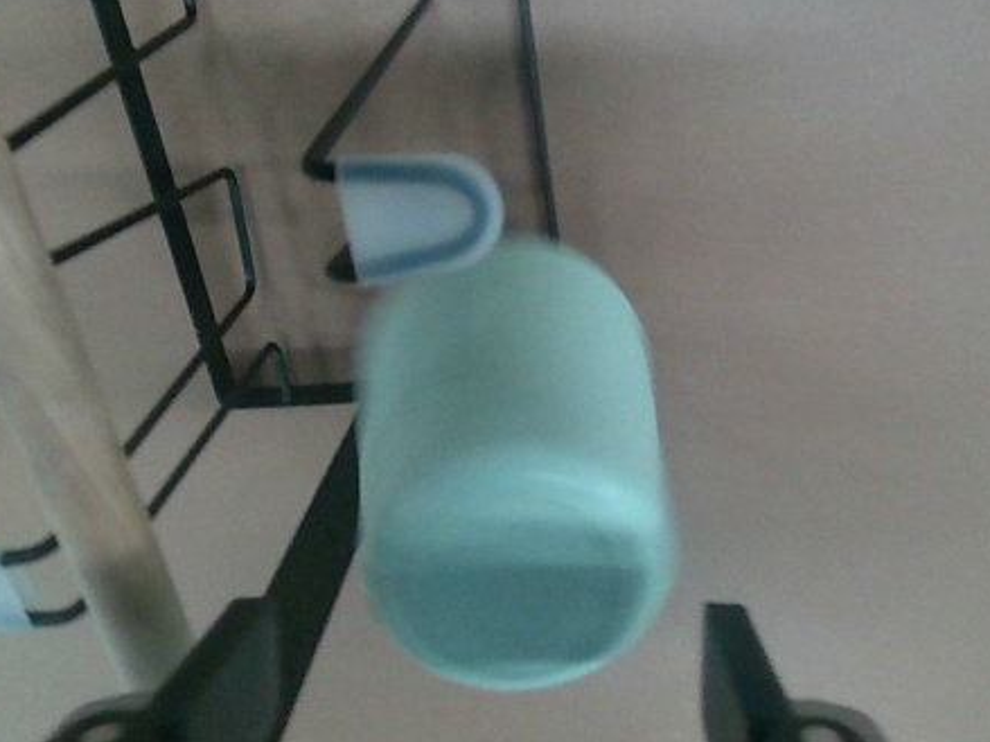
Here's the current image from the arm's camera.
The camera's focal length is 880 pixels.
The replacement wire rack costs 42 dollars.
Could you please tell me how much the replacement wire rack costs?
42 dollars
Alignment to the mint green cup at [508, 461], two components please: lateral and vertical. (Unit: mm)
right 2 millimetres; up 32 millimetres
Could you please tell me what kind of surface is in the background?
A plain, pale surface
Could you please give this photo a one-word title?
Cup
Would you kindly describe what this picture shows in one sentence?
A mint-green cup is seen close up beside a black wire rack with pale blue-and-white tips, above a plain light surface.
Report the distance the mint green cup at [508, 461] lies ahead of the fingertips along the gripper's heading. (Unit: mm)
7 millimetres
